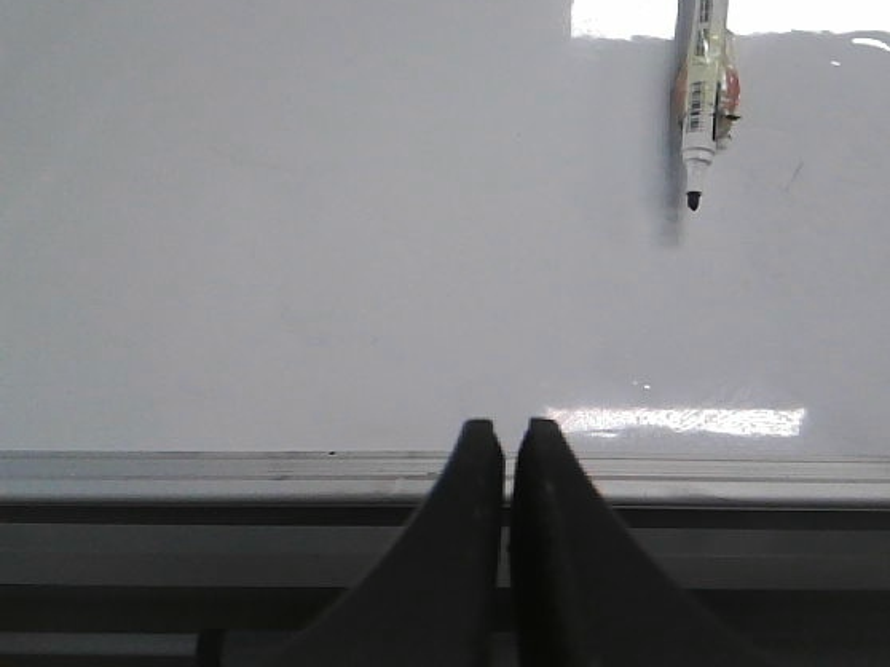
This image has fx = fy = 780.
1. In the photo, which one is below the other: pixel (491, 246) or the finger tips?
The finger tips
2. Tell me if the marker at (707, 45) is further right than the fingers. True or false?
True
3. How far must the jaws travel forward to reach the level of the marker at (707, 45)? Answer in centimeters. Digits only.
26.2
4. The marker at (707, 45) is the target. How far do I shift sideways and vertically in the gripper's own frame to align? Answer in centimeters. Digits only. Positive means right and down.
9.1, -3.5
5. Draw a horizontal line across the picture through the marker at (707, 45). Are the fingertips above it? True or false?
False
